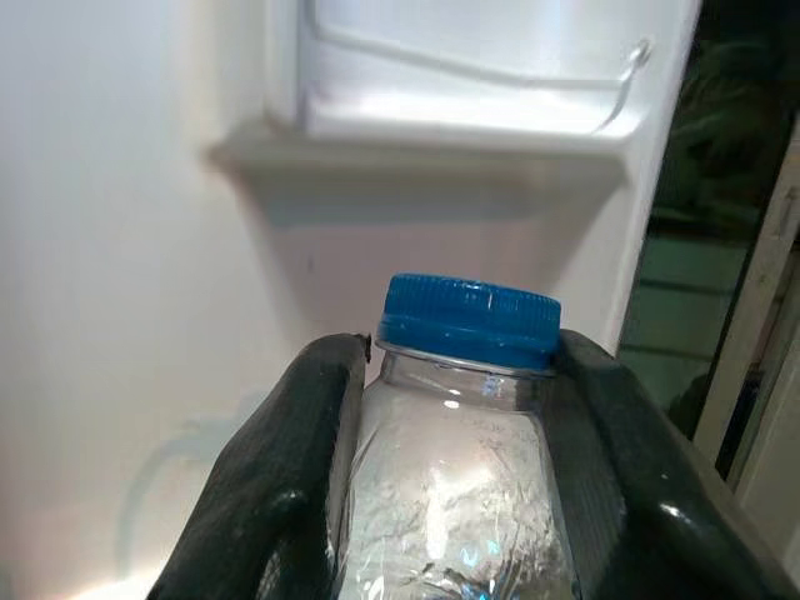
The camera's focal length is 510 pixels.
[INFO] the blue cap grip opening: 1.3 centimetres.
[INFO] farther from viewpoint the blue cap vs the door shelf: The door shelf.
[INFO] physical length of the blue cap: 3.1 centimetres.
